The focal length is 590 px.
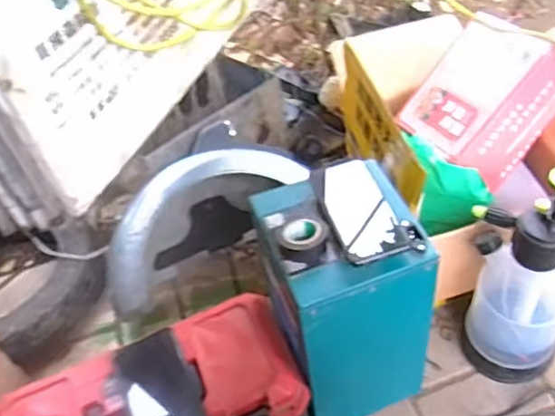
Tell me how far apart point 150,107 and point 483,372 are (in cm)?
61.0

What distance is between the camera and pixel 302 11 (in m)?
1.531

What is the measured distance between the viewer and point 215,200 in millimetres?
1074

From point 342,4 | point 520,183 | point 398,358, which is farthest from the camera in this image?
point 342,4

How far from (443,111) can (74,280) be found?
643 millimetres

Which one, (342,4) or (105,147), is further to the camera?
(342,4)

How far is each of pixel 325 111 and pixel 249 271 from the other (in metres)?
0.421

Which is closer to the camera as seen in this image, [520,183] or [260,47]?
[520,183]

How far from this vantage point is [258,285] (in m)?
1.043

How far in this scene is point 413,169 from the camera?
28.89 inches

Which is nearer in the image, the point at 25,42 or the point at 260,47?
the point at 25,42

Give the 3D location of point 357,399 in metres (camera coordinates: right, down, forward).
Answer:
(0.115, 0.271, 0.819)

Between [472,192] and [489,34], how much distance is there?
0.249 meters

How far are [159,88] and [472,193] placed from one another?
46.2cm

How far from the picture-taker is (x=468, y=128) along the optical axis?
83.7 centimetres

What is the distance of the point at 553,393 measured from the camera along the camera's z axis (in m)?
0.820

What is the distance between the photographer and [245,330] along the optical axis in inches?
30.61

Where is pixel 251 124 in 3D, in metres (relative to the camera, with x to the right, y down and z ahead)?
(-0.044, -0.161, 1.164)

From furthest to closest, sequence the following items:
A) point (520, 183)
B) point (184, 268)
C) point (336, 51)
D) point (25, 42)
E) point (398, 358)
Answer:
point (184, 268) > point (336, 51) > point (520, 183) > point (398, 358) > point (25, 42)

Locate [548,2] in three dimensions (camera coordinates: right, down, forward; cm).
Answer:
(73.0, -55.7, 150.1)

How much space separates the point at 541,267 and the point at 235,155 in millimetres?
551

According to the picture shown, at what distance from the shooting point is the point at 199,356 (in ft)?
2.479

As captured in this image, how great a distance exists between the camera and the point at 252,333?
773 mm
